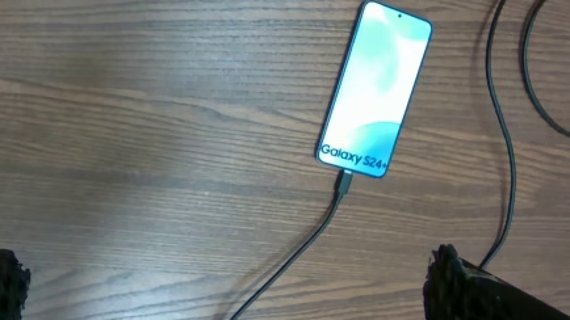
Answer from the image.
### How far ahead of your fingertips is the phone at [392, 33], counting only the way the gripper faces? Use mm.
325

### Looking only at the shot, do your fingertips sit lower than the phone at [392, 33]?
yes

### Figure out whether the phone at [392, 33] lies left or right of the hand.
right

